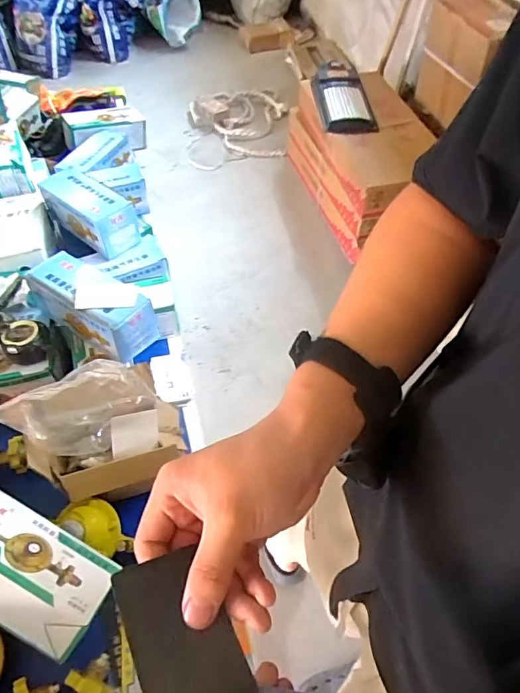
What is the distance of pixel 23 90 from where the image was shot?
1.121 m

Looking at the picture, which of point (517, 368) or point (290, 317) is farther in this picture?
point (290, 317)

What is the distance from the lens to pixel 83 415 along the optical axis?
1.758 ft

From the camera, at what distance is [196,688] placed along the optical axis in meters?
0.229

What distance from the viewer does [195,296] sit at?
1.961 m

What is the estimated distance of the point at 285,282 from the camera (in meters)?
2.099

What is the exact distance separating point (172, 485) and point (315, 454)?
0.290ft

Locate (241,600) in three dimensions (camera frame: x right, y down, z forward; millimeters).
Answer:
(-10, 139, 252)

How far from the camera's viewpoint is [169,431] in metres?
0.585

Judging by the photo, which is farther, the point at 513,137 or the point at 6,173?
the point at 6,173

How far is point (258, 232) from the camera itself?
7.319 ft

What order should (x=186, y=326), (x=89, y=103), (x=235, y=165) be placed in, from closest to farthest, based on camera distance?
1. (x=89, y=103)
2. (x=186, y=326)
3. (x=235, y=165)

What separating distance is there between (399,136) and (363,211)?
433 mm

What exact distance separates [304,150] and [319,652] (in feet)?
7.176

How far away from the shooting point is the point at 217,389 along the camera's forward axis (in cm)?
165.8

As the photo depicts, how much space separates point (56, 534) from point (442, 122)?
2.201 metres

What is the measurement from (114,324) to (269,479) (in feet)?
1.339

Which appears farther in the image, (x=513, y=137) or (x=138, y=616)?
(x=513, y=137)

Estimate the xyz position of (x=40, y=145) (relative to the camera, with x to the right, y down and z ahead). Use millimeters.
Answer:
(-535, -487, 1167)

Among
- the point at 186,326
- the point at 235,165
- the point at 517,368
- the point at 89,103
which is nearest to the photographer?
the point at 517,368

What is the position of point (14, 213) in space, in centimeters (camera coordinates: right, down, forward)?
(-43.6, -23.7, 84.6)

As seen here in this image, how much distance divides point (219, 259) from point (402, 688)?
73.44 inches

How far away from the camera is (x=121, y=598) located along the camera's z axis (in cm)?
25.1
